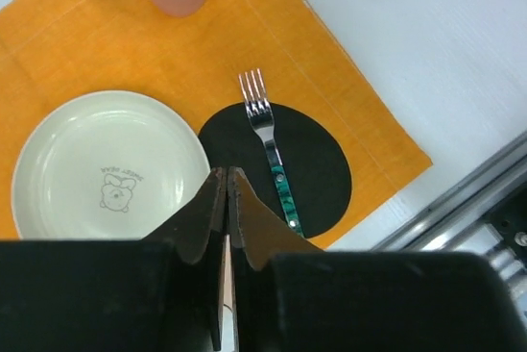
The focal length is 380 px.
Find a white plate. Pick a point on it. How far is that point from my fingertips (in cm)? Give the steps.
Where the fingertips would meet: pixel (227, 177), depth ≈ 14.9 cm
White plate: pixel (114, 162), depth ≈ 38.9 cm
Ahead = object depth − fingertip depth = 38.9 − 14.9 = 24.0 cm
Right of the fingertips ≈ -11.5 cm
Down from the fingertips ≈ 1.5 cm
Straight-line distance = √(ahead² + right² + down²) = √(24.0² + (-11.5)² + 1.5²) = 26.7 cm
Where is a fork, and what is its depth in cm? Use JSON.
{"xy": [259, 112], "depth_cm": 38.9}
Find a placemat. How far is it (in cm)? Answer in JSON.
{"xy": [82, 33], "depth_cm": 40.8}
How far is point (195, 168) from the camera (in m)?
0.37
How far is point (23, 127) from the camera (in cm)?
39.9
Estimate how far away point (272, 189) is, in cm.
38.1
